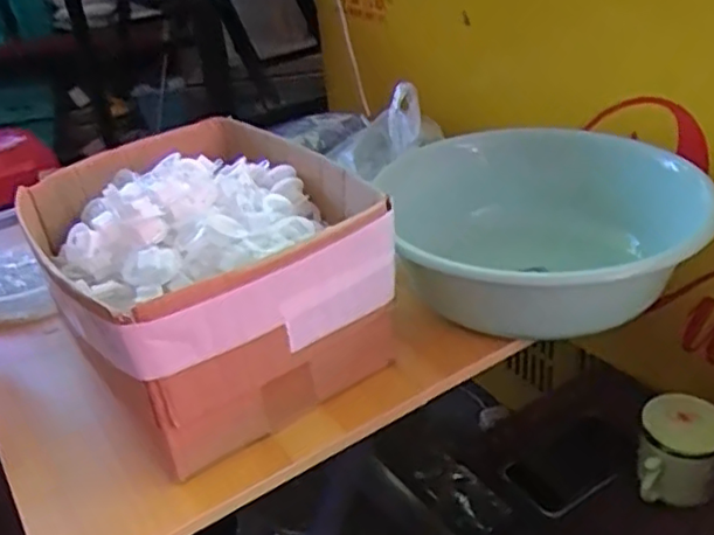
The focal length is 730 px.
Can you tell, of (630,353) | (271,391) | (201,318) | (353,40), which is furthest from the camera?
(353,40)

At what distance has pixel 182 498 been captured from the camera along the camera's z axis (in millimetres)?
517

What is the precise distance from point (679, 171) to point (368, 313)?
0.30 m

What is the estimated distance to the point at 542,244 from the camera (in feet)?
2.44

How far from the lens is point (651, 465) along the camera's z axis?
0.71 m

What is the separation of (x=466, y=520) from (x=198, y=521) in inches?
26.59

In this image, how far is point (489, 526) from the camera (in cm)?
107.1

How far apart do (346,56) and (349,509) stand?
0.72 metres

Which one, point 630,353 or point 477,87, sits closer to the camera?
point 630,353

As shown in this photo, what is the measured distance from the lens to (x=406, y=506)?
3.588ft

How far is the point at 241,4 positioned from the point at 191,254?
794 mm

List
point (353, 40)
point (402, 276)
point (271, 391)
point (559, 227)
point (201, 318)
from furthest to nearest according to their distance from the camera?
point (353, 40), point (559, 227), point (402, 276), point (271, 391), point (201, 318)

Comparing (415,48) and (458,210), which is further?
(415,48)

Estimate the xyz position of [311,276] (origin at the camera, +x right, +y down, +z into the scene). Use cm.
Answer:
(-3.2, 0.6, 50.9)

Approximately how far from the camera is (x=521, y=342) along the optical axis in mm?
640

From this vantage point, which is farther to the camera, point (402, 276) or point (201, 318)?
point (402, 276)

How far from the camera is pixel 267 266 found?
483 millimetres

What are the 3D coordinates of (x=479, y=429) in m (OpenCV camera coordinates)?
(0.211, 0.279, 1.253)

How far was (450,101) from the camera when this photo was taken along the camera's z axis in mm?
1095

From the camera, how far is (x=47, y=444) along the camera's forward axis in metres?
0.60

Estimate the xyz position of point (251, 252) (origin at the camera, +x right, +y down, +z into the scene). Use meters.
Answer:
(-0.081, -0.011, 0.561)

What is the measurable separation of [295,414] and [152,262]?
15.8 centimetres

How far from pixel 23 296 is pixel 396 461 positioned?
2.268 feet
